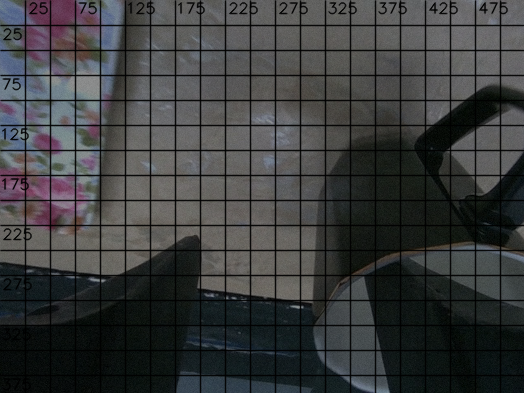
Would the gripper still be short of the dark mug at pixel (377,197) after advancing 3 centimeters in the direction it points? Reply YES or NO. NO
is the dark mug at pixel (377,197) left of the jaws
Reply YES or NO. NO
